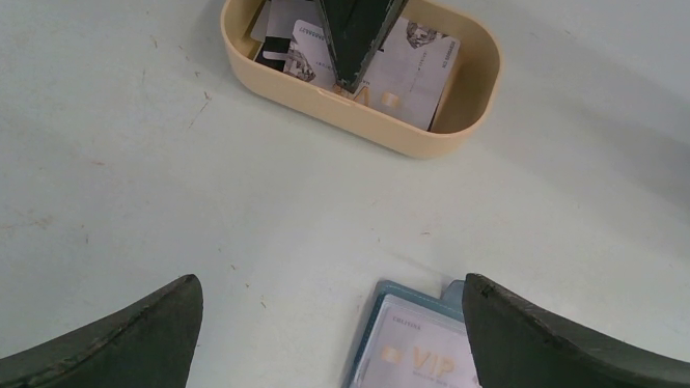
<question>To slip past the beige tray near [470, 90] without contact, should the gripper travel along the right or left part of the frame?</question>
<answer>left</answer>
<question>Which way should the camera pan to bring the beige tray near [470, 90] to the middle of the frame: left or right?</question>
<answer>right</answer>
